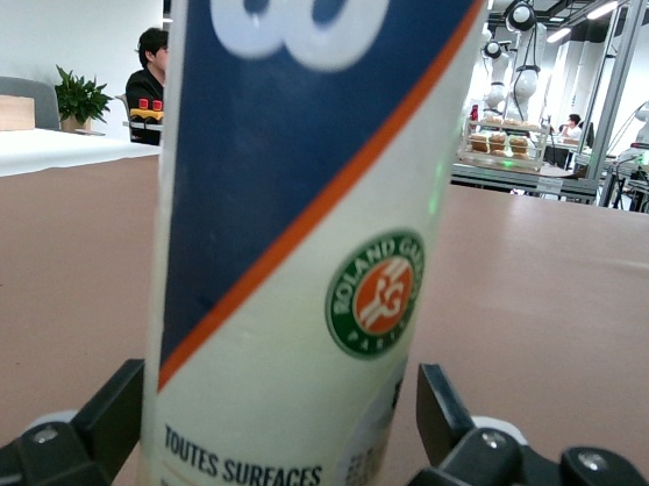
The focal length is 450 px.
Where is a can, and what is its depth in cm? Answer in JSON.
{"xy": [323, 50], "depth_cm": 7.9}
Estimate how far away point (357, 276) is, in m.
0.093
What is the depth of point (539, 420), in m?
0.248
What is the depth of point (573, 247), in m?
0.645
